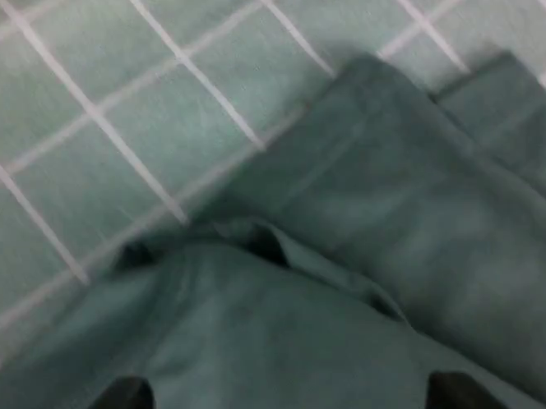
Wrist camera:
Does the camera see the surface at x=381, y=91 at a greater distance than the surface at x=316, y=333? (yes/no)
yes
Does the camera see the surface at x=338, y=309 at a greater distance than the surface at x=174, y=52? (yes/no)
no
Any idea how far the surface at x=119, y=247 is from the surface at x=174, y=52? [mm] Digits only.
76
Report the depth value at the surface at x=447, y=242. [mm] Digits only.
248
Camera distance of the surface at x=119, y=247? [mm] Digits only.
252
